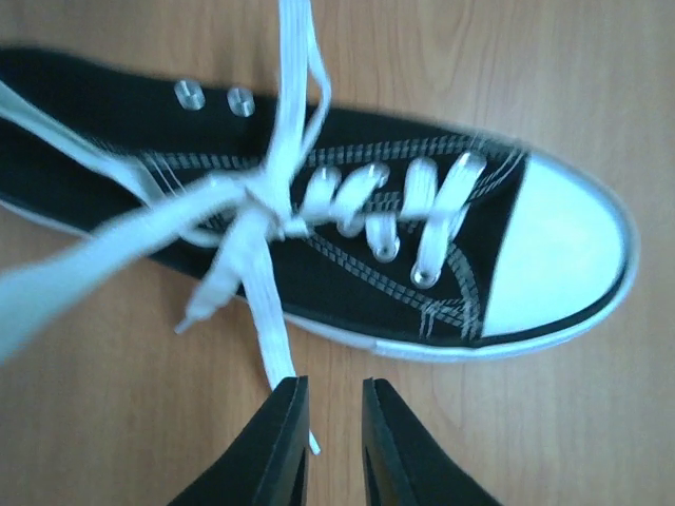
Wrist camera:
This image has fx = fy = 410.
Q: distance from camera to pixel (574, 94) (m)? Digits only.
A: 0.191
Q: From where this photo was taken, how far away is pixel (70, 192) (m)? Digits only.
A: 0.138
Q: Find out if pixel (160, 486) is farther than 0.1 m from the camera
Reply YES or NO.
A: YES
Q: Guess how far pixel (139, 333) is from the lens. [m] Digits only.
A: 0.167
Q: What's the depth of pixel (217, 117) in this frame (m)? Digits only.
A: 0.140
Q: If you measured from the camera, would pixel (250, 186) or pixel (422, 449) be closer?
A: pixel (422, 449)
